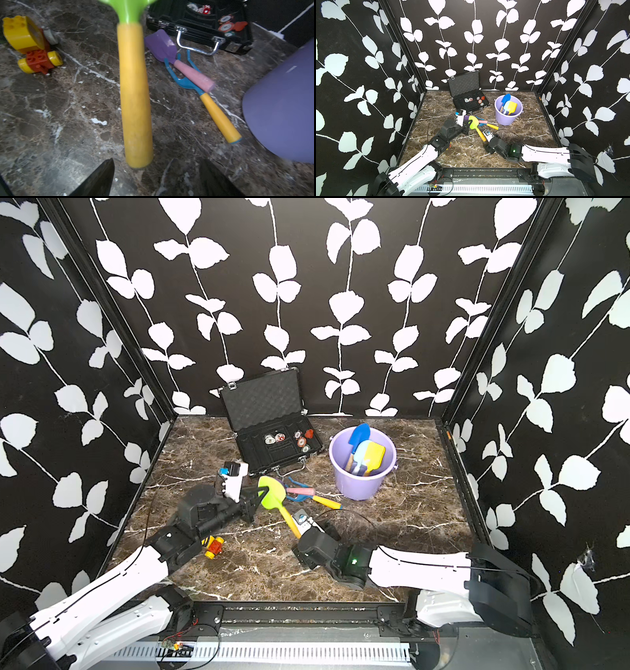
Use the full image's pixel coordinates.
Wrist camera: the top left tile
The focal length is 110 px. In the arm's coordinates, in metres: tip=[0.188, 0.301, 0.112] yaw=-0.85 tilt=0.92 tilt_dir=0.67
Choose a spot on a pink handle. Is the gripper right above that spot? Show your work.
Pink handle: at (194, 75)
Where the gripper would land: (151, 161)
Error right in the picture ≈ 0.086 m
Error up in the picture ≈ 0.152 m
Picture right, in the arm's axes = (cos(yaw), sin(yaw)) = (cos(-0.85), sin(-0.85)) = (0.660, -0.751)
Picture up, in the arm's axes = (-sin(yaw), cos(yaw)) = (0.751, 0.660)
Move = error right × picture right + error up × picture up = 0.086 × (0.660, -0.751) + 0.152 × (0.751, 0.660) = (0.171, 0.036) m
Goal = tip + move = (0.188, 0.301) + (0.171, 0.036) = (0.359, 0.337) m
Length of the move = √(0.171² + 0.036²) = 0.175 m
Lined up (within 0.02 m)? 0.175 ≥ 0.02, so no
